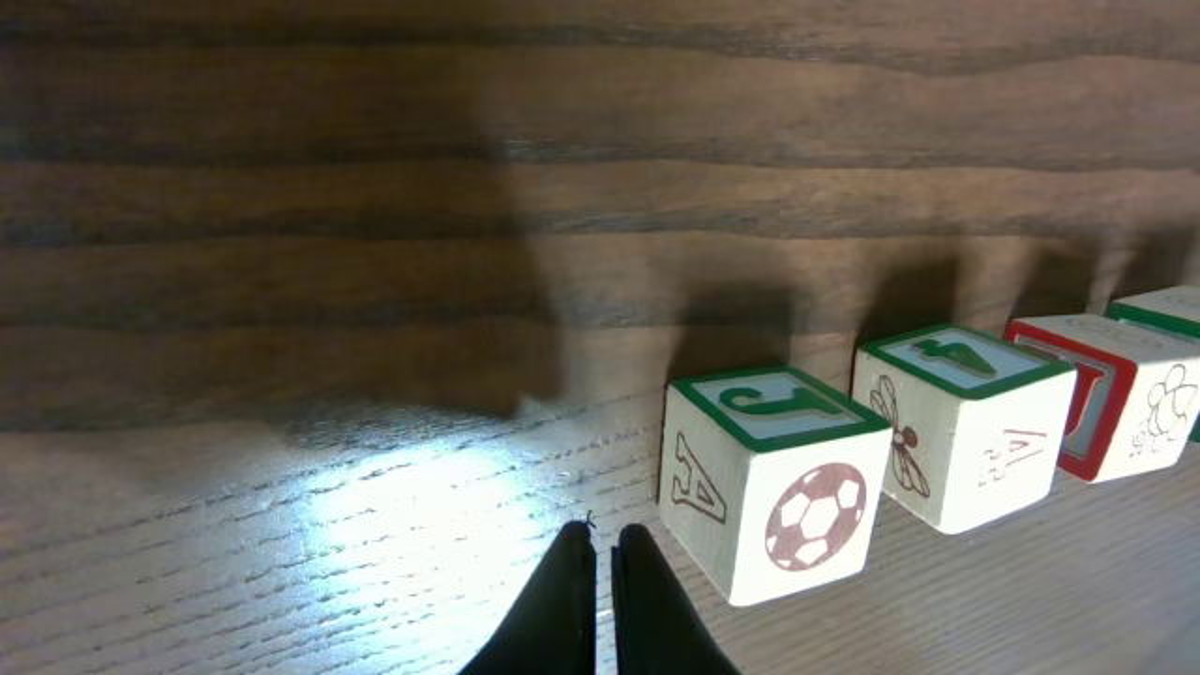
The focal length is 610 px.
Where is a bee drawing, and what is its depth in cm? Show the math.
Pixel: (906, 471)
Edge pixels: (879, 378), (917, 492)
Apparent size = sqrt((917 - 879)^2 + (492 - 378)^2) = 120 px
Physical size: about 2.4 cm
Depth = focal length * physical size / apparent size = 610 * 2.4 / 120 = 12.2 cm
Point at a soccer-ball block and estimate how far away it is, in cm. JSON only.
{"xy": [773, 443], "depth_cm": 9.6}
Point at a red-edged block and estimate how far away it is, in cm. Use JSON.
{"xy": [1135, 404], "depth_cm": 12.7}
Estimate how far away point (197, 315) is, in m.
0.085
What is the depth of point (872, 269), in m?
0.128
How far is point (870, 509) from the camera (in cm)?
10.6
